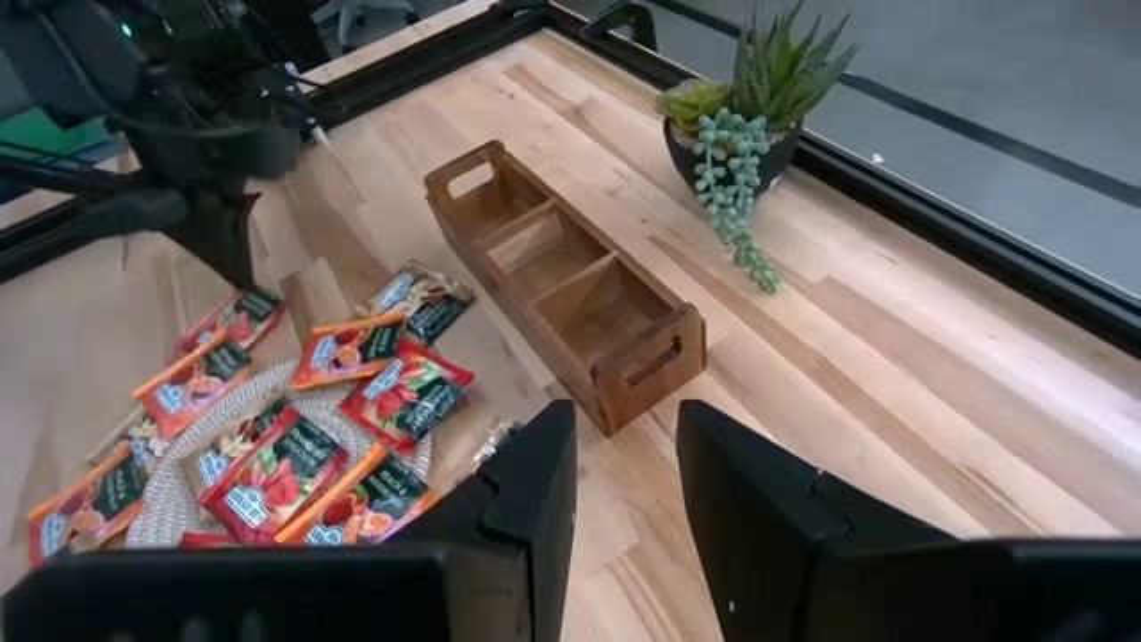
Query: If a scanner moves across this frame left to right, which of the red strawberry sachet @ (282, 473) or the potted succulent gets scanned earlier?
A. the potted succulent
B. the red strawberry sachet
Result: B
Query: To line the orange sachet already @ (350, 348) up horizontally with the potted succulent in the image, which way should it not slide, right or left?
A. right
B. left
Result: B
